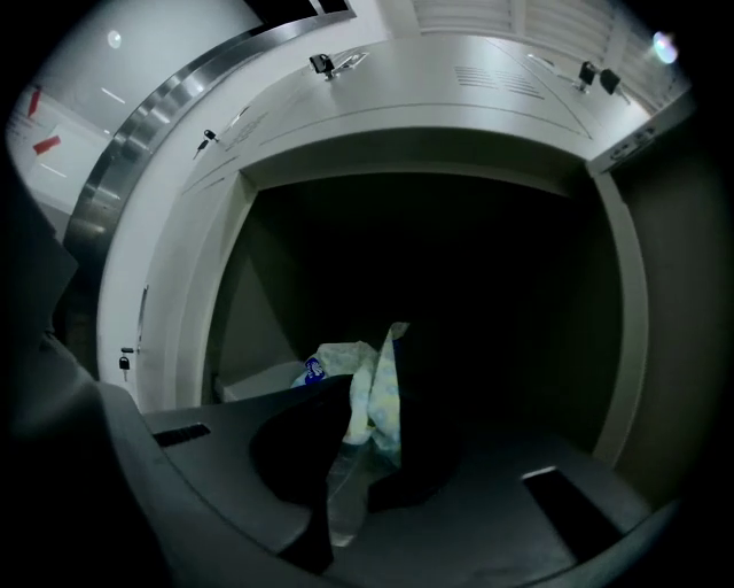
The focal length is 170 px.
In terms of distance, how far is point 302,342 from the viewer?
30.3cm

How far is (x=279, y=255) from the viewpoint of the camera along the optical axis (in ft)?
0.716

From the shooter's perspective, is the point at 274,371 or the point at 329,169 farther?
the point at 274,371

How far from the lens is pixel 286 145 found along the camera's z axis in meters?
0.100

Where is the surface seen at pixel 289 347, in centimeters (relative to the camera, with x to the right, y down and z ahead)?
(-12.7, 9.4, 27.4)

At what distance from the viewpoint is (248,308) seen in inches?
7.38

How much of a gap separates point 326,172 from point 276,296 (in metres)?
0.182

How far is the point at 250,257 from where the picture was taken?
17.9 cm

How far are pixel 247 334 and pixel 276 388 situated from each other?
0.254 feet

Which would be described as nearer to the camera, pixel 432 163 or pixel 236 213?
pixel 432 163

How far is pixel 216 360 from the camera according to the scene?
0.150 metres

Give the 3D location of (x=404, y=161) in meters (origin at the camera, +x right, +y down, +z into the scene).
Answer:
(0.023, -0.075, 0.084)

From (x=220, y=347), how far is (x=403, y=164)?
23.7 cm

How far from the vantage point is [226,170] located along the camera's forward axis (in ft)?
0.437

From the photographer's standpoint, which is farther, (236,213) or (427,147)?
(236,213)

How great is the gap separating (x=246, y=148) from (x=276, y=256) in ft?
0.443

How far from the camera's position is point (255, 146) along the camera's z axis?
12.3 cm
